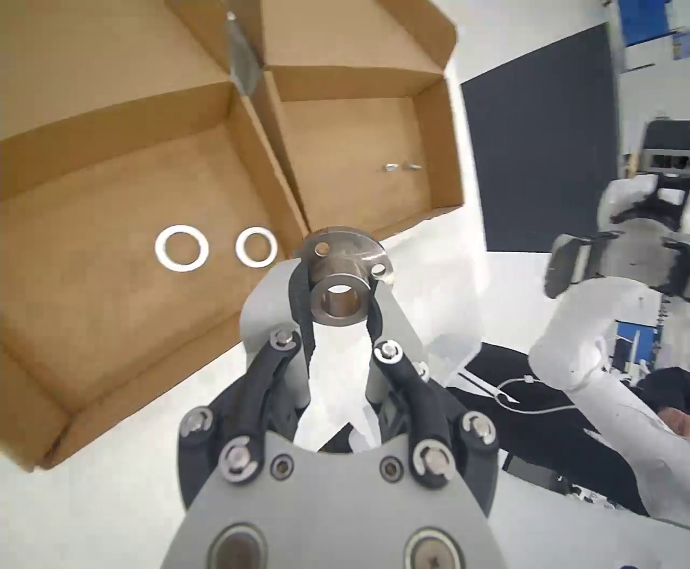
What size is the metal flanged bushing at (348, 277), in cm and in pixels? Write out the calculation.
Physical size: about 5.1 cm
Endpoints: (337, 227), (359, 321)
Apparent size = sqrt((359 - 337)^2 + (321 - 227)^2) = 97 px
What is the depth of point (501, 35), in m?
1.903
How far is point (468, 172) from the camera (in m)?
0.569
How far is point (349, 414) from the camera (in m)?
0.456
